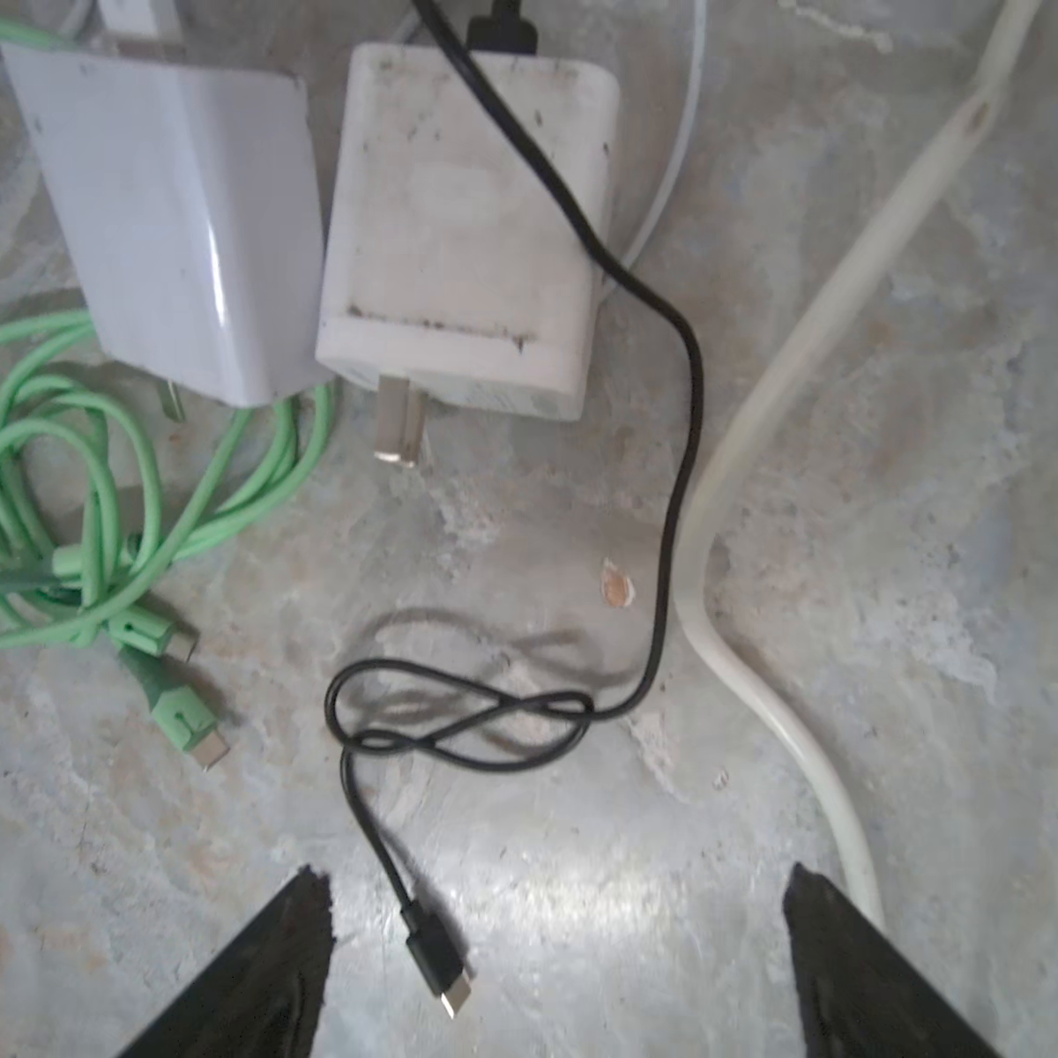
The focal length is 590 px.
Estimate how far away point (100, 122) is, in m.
0.10
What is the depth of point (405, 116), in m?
0.11
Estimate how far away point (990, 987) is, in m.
0.15
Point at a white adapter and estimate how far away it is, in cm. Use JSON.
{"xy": [175, 152], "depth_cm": 9.7}
